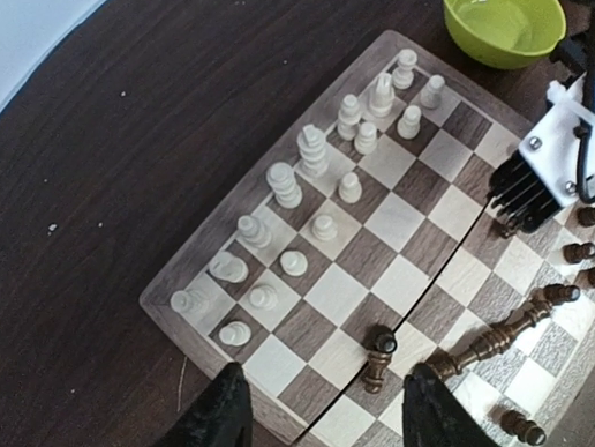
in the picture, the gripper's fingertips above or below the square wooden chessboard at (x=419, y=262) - Below.
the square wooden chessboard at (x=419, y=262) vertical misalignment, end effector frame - 62 mm down.
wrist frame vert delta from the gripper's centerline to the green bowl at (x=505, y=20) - 93 mm up.
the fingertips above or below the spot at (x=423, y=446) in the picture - Above.
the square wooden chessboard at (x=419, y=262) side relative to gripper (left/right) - Right.
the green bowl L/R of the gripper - Right.
